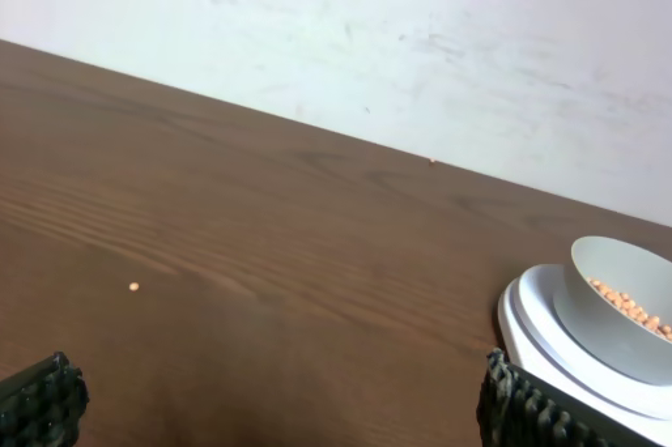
What lateral offset separates the white scale @ (655, 409) from the gripper's fingertips, in inches? No need to be exact.
About 10 inches right.
How far apart are the jaw tips and the bowl @ (662, 364), in inches? No need to be exact.
Something like 12 inches.
in my own camera frame should I move up or down so I'm pointing straight at the white scale @ (655, 409)
Camera frame says down.
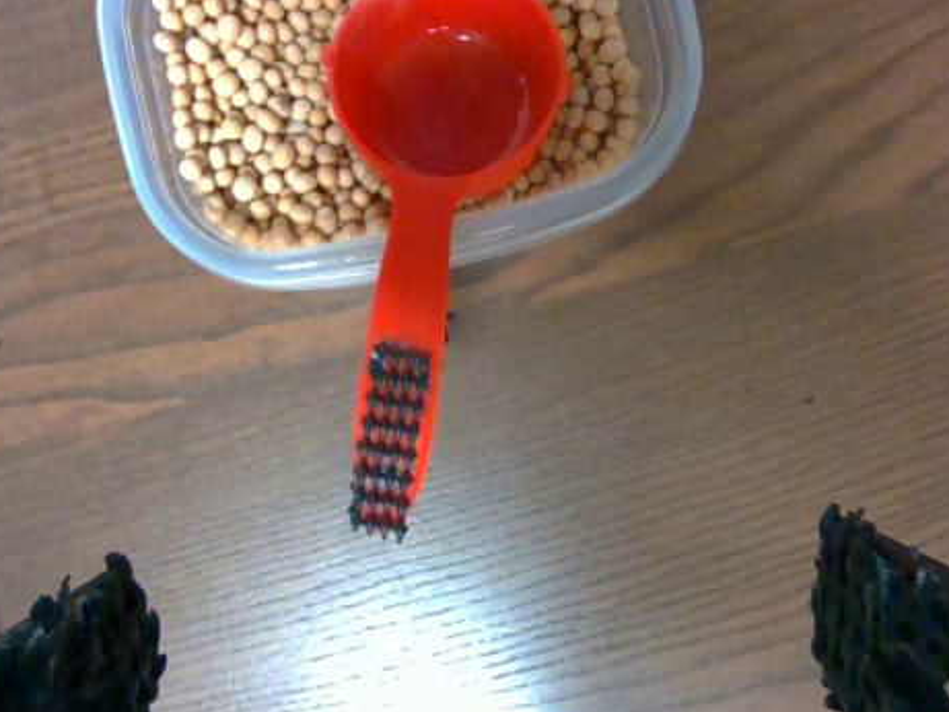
How far apart are the jaw tips and the scoop @ (449, 77), in inches? No need to be exact.
Something like 6 inches.
in my own camera frame should I move up or down so I'm pointing straight at the bowl @ (503, 231)
Camera frame says up.
